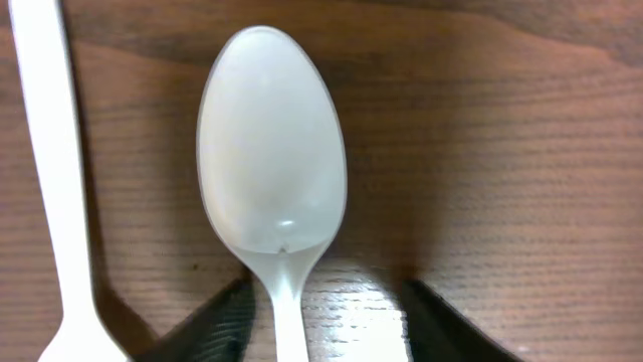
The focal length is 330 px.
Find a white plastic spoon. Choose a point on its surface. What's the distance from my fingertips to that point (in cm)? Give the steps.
Where the fingertips would meet: at (320, 297), depth ~ 9.5 cm
White plastic spoon: at (271, 157), depth ~ 8.4 cm
Forward = object depth - fingertip depth = 8.4 - 9.5 = -1.1 cm
Right of the fingertips ~ -1.3 cm
Down from the fingertips ~ -4.0 cm
Distance = sqrt(forward**2 + right**2 + down**2) = sqrt((-1.1)**2 + (-1.3)**2 + (-4.0)**2) = 4.3 cm
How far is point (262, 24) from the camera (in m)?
0.078
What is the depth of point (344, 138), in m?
0.085
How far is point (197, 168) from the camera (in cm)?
8.7
